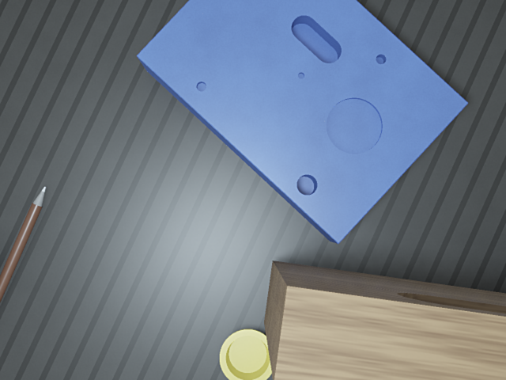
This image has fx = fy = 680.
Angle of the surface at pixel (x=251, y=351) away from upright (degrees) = 90
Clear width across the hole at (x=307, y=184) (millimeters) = 14
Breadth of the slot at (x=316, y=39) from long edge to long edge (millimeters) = 18
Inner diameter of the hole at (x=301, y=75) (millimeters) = 4
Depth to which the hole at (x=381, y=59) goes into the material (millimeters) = 9
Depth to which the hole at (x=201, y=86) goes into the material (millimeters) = 5
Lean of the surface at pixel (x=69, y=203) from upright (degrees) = 90
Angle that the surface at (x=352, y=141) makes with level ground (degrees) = 0
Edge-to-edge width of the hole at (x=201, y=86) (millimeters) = 7
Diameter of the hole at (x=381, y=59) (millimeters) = 7
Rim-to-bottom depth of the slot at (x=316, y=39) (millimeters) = 20
